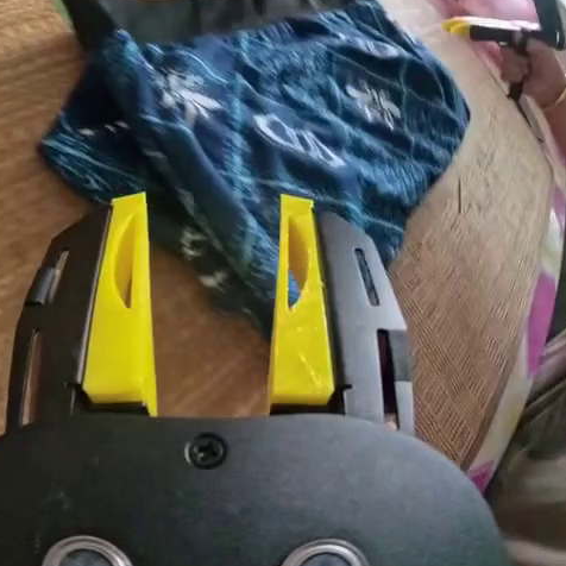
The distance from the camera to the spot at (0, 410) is 30 cm.
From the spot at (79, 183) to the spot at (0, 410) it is 32 cm.
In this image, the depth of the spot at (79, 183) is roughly 40 cm.
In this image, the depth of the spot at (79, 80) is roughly 41 cm.
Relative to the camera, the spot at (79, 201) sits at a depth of 40 cm.
